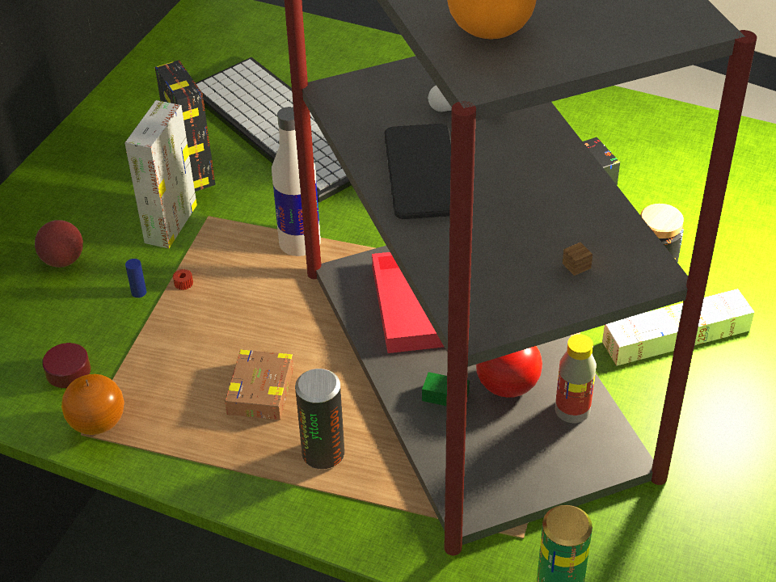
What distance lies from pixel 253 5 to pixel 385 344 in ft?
2.858

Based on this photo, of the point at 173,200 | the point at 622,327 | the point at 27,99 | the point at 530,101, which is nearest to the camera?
the point at 530,101

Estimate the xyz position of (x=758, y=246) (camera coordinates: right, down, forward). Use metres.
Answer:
(0.528, -0.063, 1.954)

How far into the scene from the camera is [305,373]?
1.618 m

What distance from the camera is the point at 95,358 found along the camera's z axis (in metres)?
1.826

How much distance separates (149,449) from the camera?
1712 mm

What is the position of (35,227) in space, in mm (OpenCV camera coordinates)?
(-517, -93, 2014)

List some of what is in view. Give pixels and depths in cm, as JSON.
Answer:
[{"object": "phone", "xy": [419, 170], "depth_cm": 156.3}, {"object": "ball", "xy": [58, 243], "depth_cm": 190.6}]

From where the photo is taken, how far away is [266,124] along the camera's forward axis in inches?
84.64

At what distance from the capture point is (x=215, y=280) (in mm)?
1924

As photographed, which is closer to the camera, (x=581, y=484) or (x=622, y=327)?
(x=581, y=484)

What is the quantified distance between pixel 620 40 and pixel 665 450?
0.583 metres

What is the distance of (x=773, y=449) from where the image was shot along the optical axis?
66.78 inches

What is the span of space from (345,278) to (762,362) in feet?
1.870

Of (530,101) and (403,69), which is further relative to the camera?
(403,69)

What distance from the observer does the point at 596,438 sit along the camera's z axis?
1.689 m

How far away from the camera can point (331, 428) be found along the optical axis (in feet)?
5.347

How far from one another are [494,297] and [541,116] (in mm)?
312
